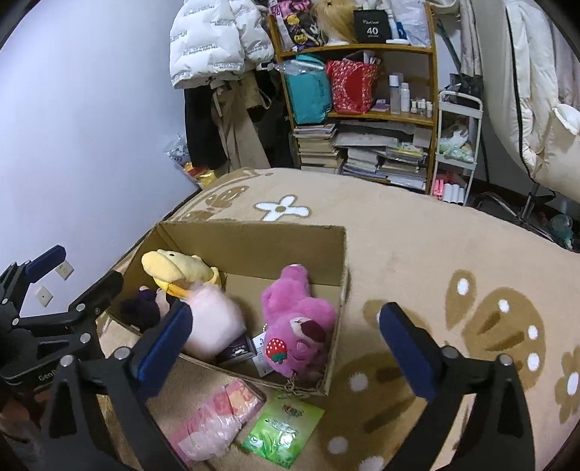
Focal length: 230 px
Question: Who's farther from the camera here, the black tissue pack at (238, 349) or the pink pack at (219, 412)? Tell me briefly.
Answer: That's the black tissue pack.

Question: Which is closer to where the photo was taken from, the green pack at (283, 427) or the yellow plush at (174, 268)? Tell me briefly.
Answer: Should be the green pack.

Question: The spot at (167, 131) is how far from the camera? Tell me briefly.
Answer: Somewhere near 105.5 centimetres.

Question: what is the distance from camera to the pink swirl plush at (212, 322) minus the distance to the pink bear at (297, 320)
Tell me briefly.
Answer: 4.9 centimetres farther.

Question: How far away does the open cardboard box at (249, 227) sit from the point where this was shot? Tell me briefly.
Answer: It's about 23.9 centimetres away.

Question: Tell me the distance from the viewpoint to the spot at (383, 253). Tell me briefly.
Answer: 32.1 centimetres from the camera.

